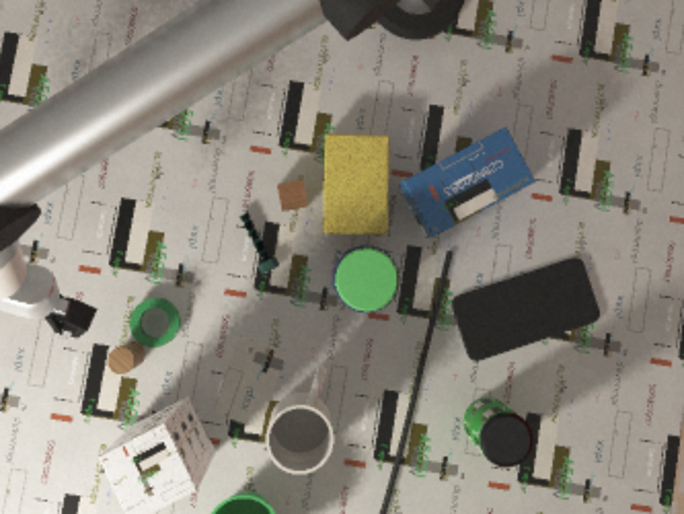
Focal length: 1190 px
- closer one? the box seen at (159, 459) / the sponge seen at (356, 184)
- the box
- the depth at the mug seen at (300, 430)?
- 4.3 feet
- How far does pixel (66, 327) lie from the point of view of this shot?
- 3.7 feet
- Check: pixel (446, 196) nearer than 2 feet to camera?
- no
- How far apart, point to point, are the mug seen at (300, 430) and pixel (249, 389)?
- 0.2 feet
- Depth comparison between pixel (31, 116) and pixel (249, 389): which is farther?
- pixel (249, 389)
